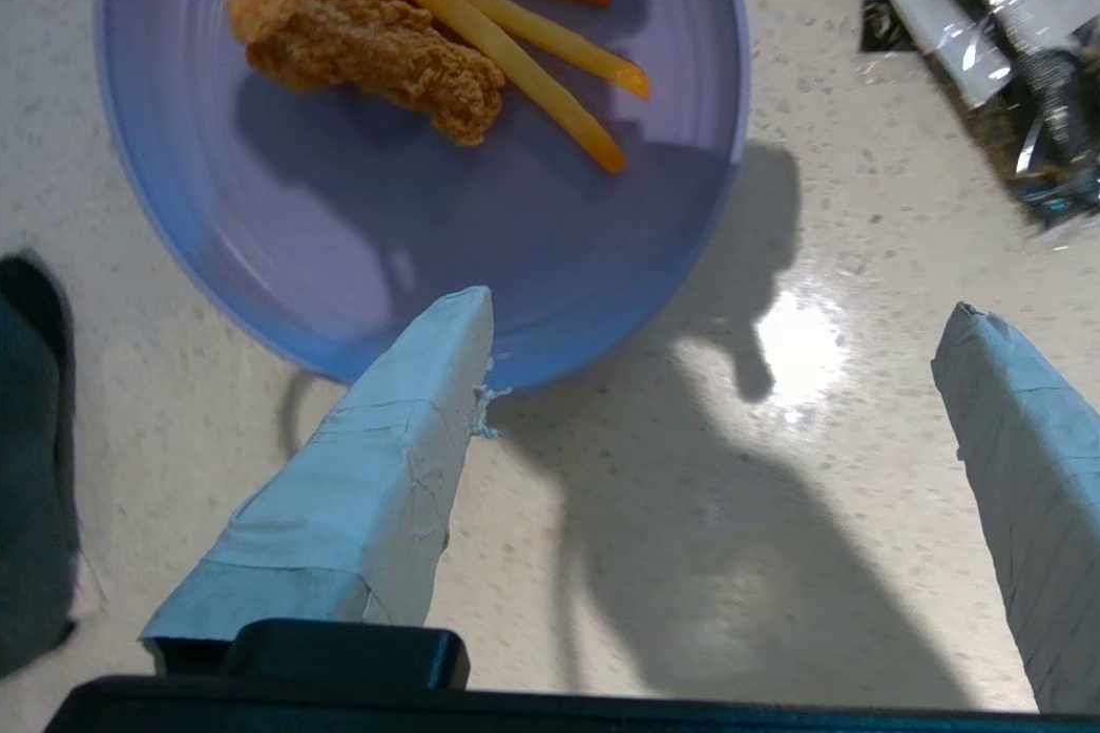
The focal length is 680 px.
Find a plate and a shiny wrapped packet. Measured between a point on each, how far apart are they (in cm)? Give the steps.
Plate: at (418, 218), depth ~ 23.2 cm
Shiny wrapped packet: at (1037, 92), depth ~ 21.2 cm
Offset across the image ~ 20.4 cm
Depth offset = 23.2 - 21.2 = 2.0 cm
Straight-line distance = sqrt(offset across the image**2 + depth offset**2) = sqrt(20.4**2 + 2.0**2) = 20.5 cm
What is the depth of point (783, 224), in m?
0.232
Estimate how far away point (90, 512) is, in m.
0.262
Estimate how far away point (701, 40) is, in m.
0.210
